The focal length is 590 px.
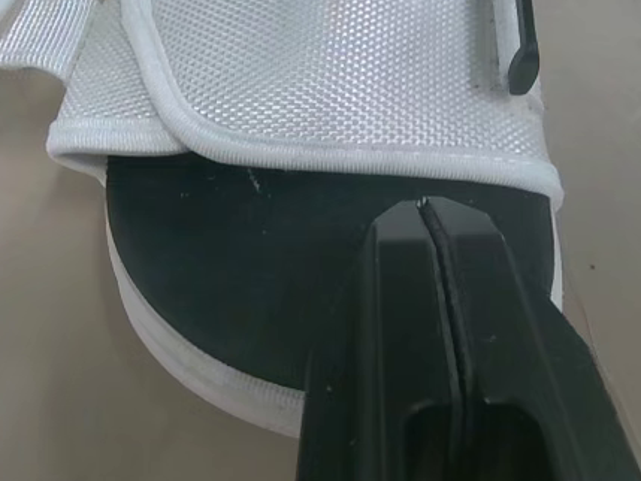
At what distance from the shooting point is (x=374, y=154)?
0.346 ft

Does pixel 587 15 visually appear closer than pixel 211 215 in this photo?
No

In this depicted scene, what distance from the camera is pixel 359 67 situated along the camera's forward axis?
11.4cm

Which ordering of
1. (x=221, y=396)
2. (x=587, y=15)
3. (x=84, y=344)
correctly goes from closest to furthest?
1. (x=221, y=396)
2. (x=84, y=344)
3. (x=587, y=15)

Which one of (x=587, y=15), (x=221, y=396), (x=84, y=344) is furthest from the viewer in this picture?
(x=587, y=15)

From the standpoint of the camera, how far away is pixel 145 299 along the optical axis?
0.368 ft

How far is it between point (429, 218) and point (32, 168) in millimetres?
135

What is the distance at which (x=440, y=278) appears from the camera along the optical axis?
6.6 centimetres

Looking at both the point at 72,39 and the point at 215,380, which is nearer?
the point at 215,380

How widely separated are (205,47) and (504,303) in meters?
0.087

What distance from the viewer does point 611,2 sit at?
186 millimetres

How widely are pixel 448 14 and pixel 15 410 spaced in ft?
0.406

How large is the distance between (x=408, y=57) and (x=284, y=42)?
25 mm

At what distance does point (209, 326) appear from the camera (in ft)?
0.355

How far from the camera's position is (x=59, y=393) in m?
0.130

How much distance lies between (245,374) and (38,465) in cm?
5.1

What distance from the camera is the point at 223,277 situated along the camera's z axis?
11.2 centimetres

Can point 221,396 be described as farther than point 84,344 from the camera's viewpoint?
No

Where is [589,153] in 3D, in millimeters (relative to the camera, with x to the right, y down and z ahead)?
(71, -23, 148)

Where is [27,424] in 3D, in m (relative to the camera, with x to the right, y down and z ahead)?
(-0.060, 0.038, 0.128)

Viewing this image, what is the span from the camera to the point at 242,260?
11.2cm

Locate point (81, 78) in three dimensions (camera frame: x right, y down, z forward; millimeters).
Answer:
(-52, -36, 131)

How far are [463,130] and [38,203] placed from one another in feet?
0.388
